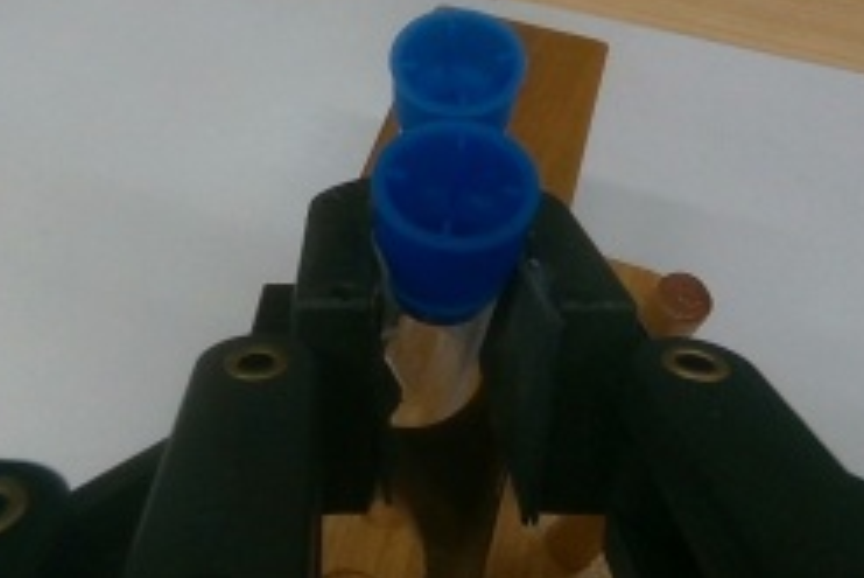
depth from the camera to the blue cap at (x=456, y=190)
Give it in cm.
8.4

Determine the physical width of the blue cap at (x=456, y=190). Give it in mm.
16

